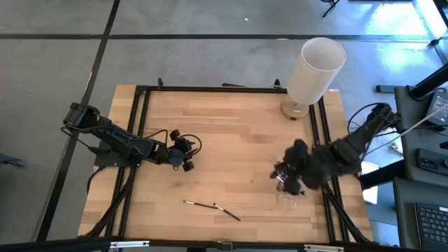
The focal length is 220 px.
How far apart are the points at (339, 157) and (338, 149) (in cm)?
2.2
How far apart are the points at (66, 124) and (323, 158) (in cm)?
77.1
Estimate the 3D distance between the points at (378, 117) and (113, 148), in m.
0.937
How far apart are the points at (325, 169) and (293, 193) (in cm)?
14.7
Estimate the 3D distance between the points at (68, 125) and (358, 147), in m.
0.847
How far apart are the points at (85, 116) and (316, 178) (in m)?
0.717
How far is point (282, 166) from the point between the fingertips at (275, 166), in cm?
4.2
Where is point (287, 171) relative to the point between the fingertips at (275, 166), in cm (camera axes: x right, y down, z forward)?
2.2, 0.0, -7.3
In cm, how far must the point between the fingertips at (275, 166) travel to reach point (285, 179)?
10.7
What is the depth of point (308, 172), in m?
0.597
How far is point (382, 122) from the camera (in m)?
0.635
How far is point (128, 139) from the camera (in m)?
0.770
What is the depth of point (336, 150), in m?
0.606
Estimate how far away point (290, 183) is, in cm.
67.8
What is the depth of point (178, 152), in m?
0.827
